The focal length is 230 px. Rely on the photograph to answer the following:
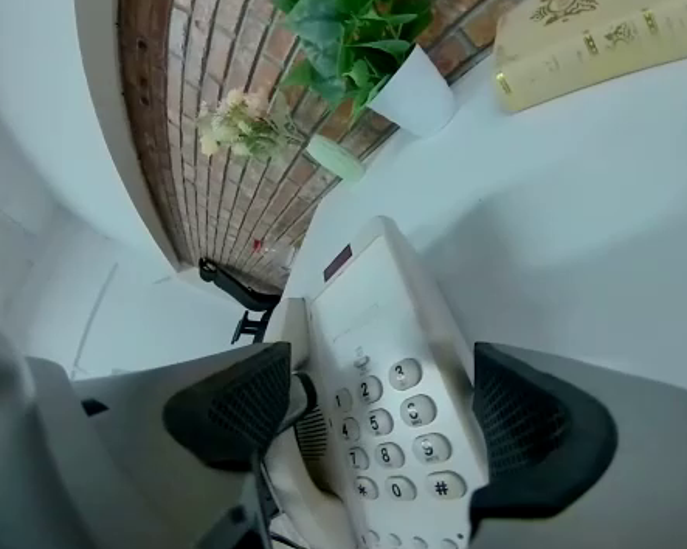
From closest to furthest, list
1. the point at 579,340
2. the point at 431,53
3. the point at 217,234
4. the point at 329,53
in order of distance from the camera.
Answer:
the point at 579,340
the point at 329,53
the point at 431,53
the point at 217,234

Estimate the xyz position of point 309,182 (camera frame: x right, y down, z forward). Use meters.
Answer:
(-0.104, -0.263, 0.644)

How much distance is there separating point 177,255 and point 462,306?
8.741 ft

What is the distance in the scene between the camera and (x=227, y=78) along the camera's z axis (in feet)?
1.257

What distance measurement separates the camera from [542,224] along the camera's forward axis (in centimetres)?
11.5

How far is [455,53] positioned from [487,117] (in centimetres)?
17.5

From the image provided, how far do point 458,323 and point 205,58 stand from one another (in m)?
0.643

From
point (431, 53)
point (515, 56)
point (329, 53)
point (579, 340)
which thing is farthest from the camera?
point (431, 53)

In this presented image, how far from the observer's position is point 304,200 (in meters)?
0.738

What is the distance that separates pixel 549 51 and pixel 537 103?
4.9 cm

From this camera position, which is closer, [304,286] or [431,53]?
[431,53]

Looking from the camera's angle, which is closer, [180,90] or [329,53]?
[329,53]

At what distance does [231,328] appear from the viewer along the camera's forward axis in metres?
2.584

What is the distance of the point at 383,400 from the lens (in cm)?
12.2

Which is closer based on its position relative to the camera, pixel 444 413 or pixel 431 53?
pixel 444 413

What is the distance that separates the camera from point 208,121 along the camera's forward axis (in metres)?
0.323

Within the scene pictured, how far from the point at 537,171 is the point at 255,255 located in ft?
4.807

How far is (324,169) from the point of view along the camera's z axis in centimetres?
57.7

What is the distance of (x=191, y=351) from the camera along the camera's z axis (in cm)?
237.8

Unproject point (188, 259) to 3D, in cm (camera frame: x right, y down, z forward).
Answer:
(-159.2, -10.2, 225.2)

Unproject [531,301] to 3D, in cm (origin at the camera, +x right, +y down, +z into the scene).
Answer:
(10.7, 2.0, 11.1)

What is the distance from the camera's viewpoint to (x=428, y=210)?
0.742 ft

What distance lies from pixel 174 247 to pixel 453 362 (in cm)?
247.2
